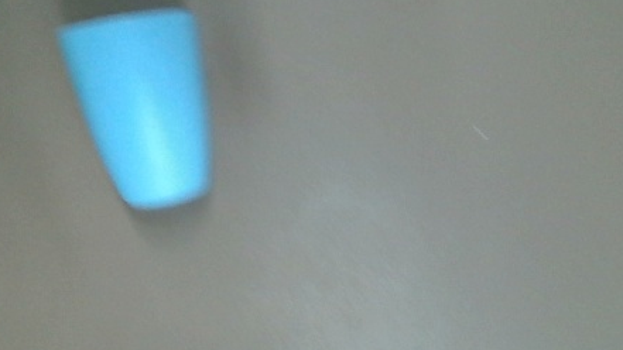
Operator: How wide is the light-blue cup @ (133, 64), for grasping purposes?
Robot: around 67 millimeters
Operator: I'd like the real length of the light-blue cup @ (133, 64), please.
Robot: around 108 millimeters
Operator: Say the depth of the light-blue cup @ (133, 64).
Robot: around 283 millimeters
